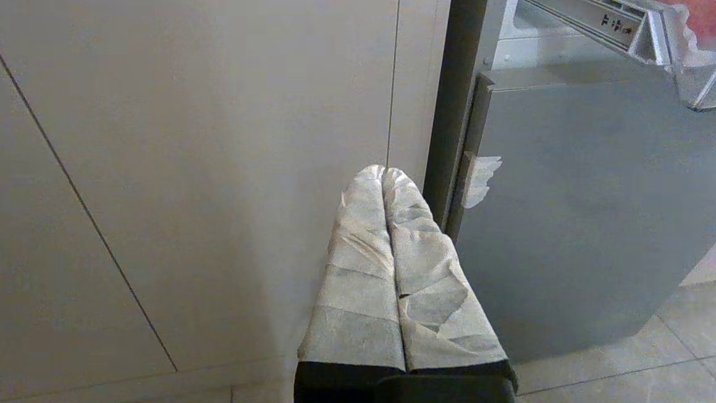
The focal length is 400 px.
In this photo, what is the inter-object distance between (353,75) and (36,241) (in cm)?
52.3

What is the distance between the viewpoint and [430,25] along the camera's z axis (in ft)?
1.644

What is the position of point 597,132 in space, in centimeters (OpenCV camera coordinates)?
(34.2, -9.8, 58.0)

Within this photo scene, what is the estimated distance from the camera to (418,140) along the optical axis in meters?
0.596

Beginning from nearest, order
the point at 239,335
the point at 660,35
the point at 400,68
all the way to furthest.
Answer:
the point at 660,35
the point at 400,68
the point at 239,335

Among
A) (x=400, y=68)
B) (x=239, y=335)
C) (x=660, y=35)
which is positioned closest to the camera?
(x=660, y=35)

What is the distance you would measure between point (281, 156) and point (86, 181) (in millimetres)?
264

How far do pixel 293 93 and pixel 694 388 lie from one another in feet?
3.889

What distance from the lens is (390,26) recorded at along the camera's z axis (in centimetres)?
49.1

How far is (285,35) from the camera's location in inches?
18.38

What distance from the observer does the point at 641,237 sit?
762 mm

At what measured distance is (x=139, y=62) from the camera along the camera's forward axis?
450 mm

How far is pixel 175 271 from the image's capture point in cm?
66.2

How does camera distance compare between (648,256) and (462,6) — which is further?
(648,256)

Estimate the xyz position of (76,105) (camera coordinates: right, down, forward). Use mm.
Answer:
(-335, -115, 466)

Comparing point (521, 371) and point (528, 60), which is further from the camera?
point (521, 371)

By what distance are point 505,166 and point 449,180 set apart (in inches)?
3.25

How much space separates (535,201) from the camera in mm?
649

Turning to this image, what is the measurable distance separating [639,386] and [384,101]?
998 mm

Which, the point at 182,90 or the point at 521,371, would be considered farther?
the point at 521,371

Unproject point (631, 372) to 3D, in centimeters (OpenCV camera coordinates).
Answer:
(69.3, 43.3, 102.5)

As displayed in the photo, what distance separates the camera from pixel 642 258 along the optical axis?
81.1 cm

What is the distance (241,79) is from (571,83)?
41.7 centimetres
